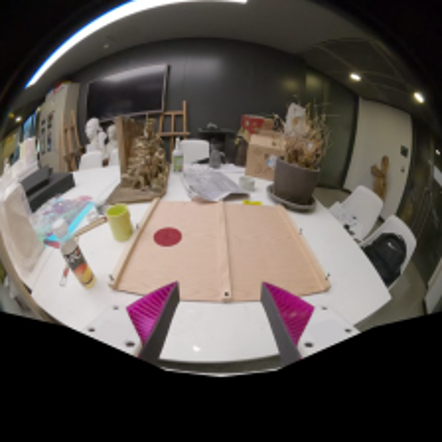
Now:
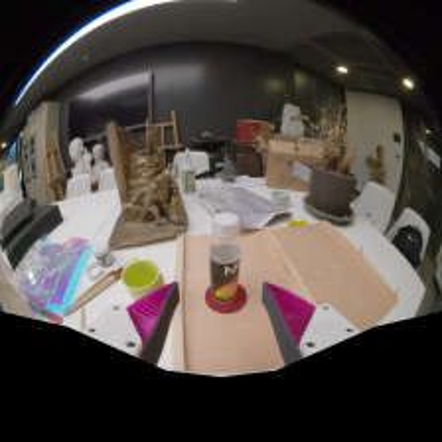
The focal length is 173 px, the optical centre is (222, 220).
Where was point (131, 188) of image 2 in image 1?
[129, 163]
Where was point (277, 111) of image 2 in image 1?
[284, 110]
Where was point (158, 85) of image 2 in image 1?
[174, 76]
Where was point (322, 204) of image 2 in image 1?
[280, 190]
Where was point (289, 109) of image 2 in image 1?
[294, 109]
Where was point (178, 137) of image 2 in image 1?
[187, 125]
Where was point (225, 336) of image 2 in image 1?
[155, 257]
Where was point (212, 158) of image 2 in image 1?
[214, 148]
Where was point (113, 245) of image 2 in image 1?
[109, 201]
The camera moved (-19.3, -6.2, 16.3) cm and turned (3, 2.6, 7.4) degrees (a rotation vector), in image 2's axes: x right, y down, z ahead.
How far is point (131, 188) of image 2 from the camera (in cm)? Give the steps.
Match in image 1: (129, 163)
Lens distortion: too large to triangulate
Estimated depth ≈ 56.1 cm
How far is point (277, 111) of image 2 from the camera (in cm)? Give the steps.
Match in image 1: (284, 110)
Lens distortion: too large to triangulate
Estimated depth ≈ 227.5 cm
